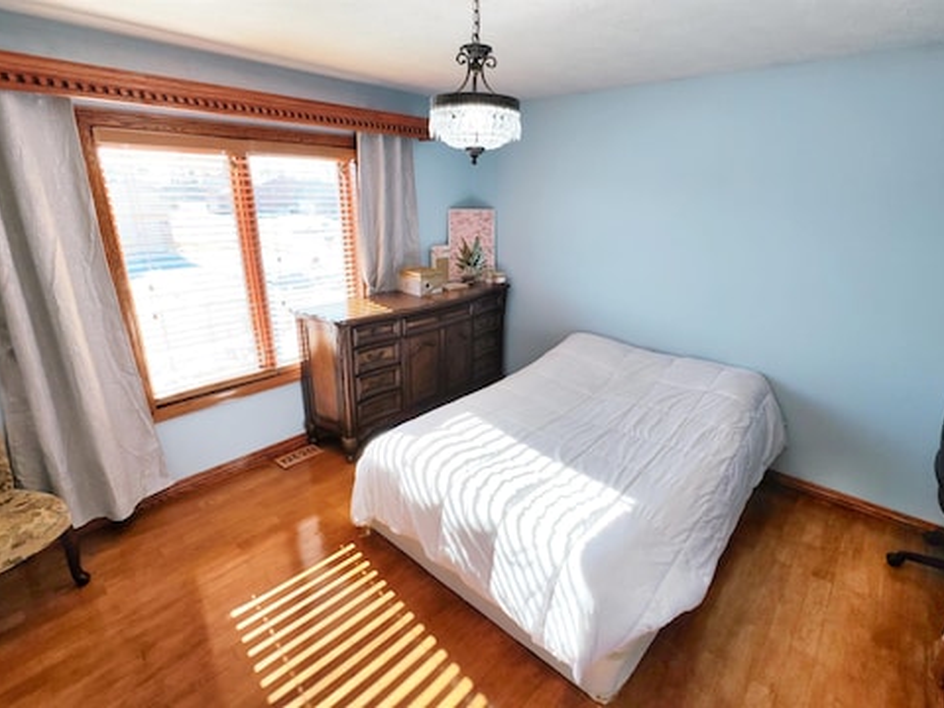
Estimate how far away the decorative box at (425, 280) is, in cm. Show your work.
Opposite edges: (399, 282), (445, 282)
Real span ≈ 33.1 cm
Span in pixels = 445 - 399 = 46 px
Focal length ≈ 460 px
Depth = focal length · real span / span in pixels = 460 · 33.1 / 46 = 331.0 cm
